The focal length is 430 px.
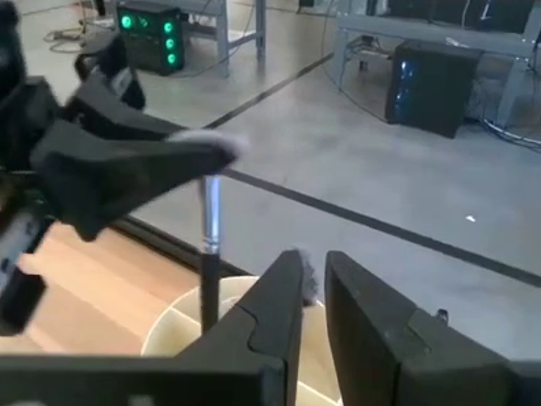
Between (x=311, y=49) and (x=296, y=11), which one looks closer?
(x=311, y=49)

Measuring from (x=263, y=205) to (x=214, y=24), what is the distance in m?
2.324

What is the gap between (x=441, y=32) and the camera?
103.64 inches

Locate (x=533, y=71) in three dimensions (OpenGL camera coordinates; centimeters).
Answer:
(167.6, 83.5, -268.0)

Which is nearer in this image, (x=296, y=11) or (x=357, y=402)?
(x=357, y=402)

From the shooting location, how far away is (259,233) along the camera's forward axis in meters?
1.911

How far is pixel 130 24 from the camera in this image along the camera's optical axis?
11.329ft

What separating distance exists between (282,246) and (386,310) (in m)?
1.774

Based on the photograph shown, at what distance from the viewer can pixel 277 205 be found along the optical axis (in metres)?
2.077

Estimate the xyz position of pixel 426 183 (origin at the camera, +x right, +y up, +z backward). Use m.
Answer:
(0.823, 0.104, -2.243)

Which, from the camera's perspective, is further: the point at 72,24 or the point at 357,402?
the point at 72,24

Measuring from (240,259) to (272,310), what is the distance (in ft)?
5.655

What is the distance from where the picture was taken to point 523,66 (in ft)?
8.119

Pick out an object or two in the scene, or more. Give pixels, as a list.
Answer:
- brush (209, 252)

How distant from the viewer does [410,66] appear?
258.6cm

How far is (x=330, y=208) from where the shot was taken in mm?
2060

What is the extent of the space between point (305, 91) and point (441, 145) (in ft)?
3.730

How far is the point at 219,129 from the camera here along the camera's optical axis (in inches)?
107.06
